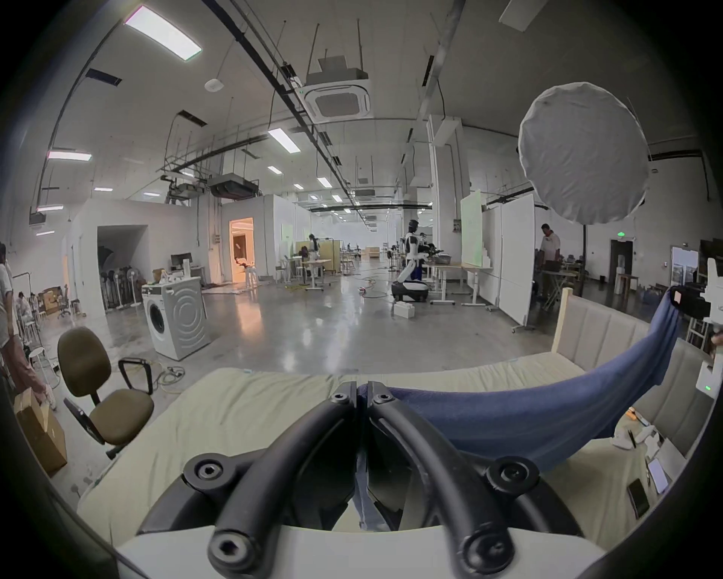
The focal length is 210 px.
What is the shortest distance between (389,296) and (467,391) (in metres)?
3.762

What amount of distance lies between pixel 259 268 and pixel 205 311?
493.6 cm

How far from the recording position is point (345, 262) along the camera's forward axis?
6994mm

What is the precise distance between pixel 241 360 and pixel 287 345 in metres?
0.586

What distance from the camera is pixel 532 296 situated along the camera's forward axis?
4.075m

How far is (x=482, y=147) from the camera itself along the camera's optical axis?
5.213m

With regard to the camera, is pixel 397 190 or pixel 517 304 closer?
pixel 517 304

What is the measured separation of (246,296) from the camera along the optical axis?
485.4cm

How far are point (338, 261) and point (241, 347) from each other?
16.575 ft

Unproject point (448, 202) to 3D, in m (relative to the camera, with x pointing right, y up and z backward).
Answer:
(2.395, 2.440, -5.335)

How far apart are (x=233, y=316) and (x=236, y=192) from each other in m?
4.550

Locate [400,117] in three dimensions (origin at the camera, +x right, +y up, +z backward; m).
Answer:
(1.097, 4.982, -4.806)

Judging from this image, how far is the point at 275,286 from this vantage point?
5941mm

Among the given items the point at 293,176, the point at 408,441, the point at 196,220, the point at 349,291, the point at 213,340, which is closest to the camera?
the point at 408,441

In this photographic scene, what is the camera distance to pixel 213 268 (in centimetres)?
613.6

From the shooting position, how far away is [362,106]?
7.976ft

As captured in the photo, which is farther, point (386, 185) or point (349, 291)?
point (386, 185)

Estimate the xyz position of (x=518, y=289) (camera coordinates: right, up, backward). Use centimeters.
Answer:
(220.5, 1.2, -250.4)

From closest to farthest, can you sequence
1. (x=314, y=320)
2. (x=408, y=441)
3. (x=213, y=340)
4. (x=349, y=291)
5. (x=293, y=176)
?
(x=408, y=441) → (x=213, y=340) → (x=314, y=320) → (x=349, y=291) → (x=293, y=176)

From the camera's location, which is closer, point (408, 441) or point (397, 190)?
point (408, 441)

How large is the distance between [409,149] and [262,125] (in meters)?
4.491

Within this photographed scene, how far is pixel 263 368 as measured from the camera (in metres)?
1.820

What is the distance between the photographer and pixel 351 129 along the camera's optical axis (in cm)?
547.5
